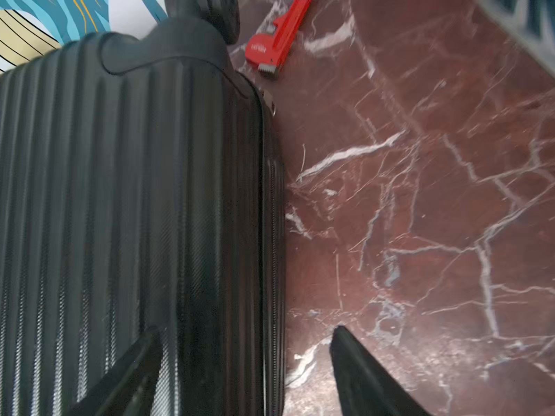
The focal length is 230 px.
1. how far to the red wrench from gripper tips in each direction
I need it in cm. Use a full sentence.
Relative to the jaws and in their own frame, the red wrench is 2.1 centimetres to the right, 11.6 centimetres up and 22.9 centimetres forward.
